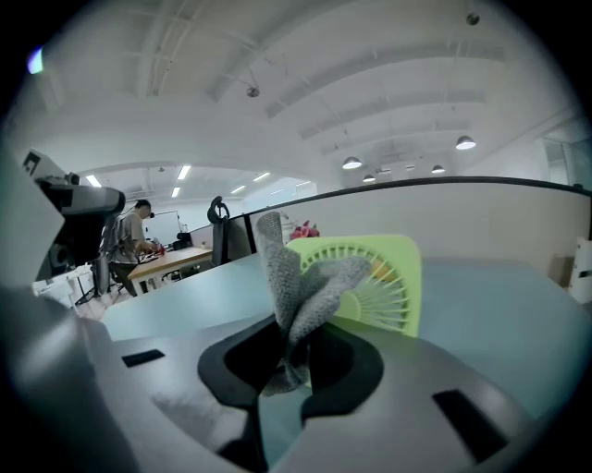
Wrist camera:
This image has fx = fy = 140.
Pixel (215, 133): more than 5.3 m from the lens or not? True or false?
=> false
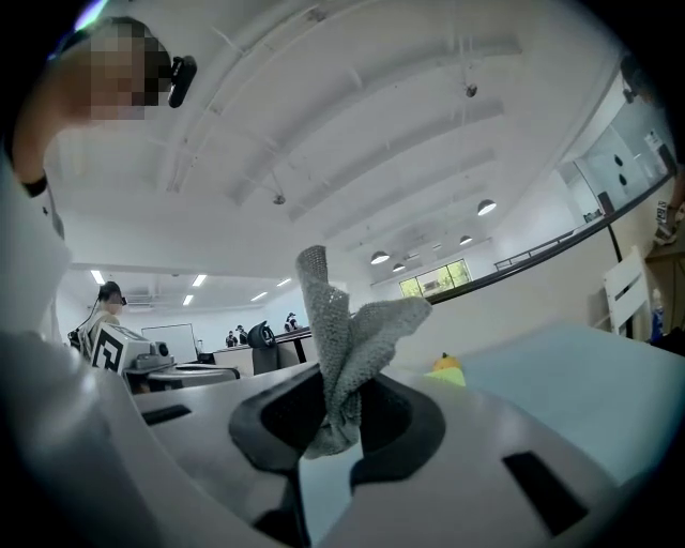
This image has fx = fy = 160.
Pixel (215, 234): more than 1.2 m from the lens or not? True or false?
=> true
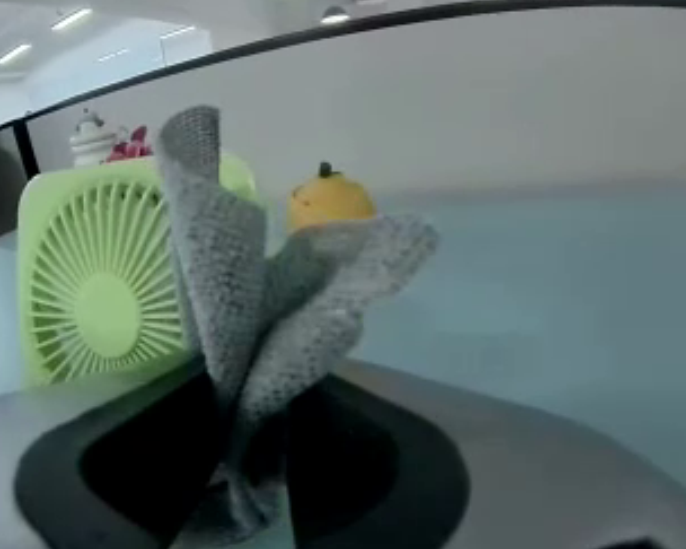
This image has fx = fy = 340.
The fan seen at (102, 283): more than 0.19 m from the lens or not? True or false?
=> false
